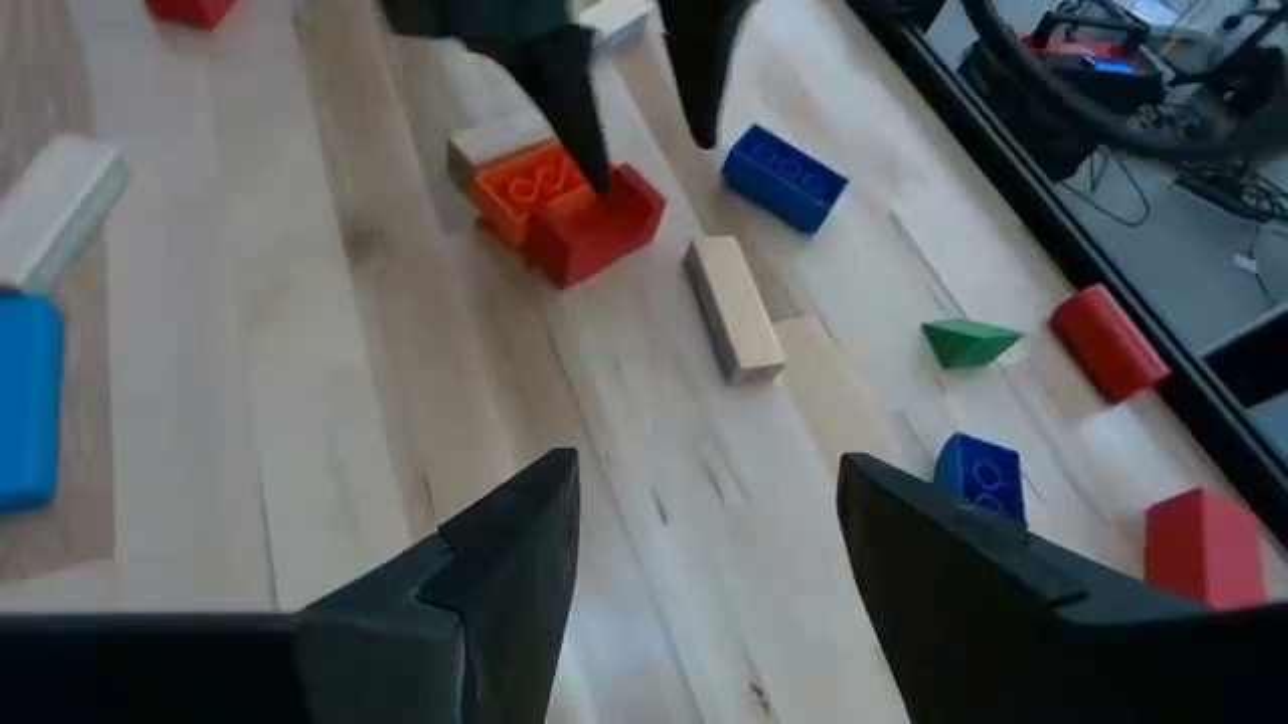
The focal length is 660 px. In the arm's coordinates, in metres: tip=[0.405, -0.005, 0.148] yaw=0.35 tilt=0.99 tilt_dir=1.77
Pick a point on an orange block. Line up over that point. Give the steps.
Orange block: at (534, 177)
Where the gripper would land: (593, 655)
Error right in the image ≈ -0.044 m
Error up in the image ≈ 0.208 m
Image right, in the arm's axes = (cos(yaw), sin(yaw)) = (cos(0.35), sin(0.35)) = (0.939, 0.343)
Image up, in the arm's axes = (-sin(yaw), cos(yaw)) = (-0.343, 0.939)
Move = error right × image right + error up × image up = -0.044 × (0.939, 0.343) + 0.208 × (-0.343, 0.939) = (-0.113, 0.180) m
Goal = tip + move = (0.405, -0.005) + (-0.113, 0.180) = (0.292, 0.175) m
Length of the move = √((-0.113)² + 0.180²) = 0.213 m
Lined up to begin with (within 0.02 m)? 0.213 ≥ 0.02, so no
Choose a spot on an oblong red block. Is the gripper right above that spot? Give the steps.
Oblong red block: at (1115, 354)
Where the gripper would land: (593, 655)
Error right in the image ≈ 0.270 m
Error up in the image ≈ 0.156 m
Image right, in the arm's axes = (cos(yaw), sin(yaw)) = (cos(0.35), sin(0.35)) = (0.939, 0.343)
Image up, in the arm's axes = (-sin(yaw), cos(yaw)) = (-0.343, 0.939)
Move = error right × image right + error up × image up = 0.270 × (0.939, 0.343) + 0.156 × (-0.343, 0.939) = (0.200, 0.239) m
Goal = tip + move = (0.405, -0.005) + (0.200, 0.239) = (0.605, 0.234) m
Length of the move = √(0.200² + 0.239²) = 0.312 m
Lined up (within 0.02 m)? 0.312 ≥ 0.02, so no
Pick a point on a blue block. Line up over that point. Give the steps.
Blue block: at (775, 173)
Where the gripper would land: (593, 655)
Error right in the image ≈ 0.083 m
Error up in the image ≈ 0.245 m
Image right, in the arm's axes = (cos(yaw), sin(yaw)) = (cos(0.35), sin(0.35)) = (0.939, 0.343)
Image up, in the arm's axes = (-sin(yaw), cos(yaw)) = (-0.343, 0.939)
Move = error right × image right + error up × image up = 0.083 × (0.939, 0.343) + 0.245 × (-0.343, 0.939) = (-0.006, 0.259) m
Goal = tip + move = (0.405, -0.005) + (-0.006, 0.259) = (0.399, 0.254) m
Length of the move = √((-0.006)² + 0.259²) = 0.259 m
Lined up to begin with (within 0.02 m)? 0.259 ≥ 0.02, so no
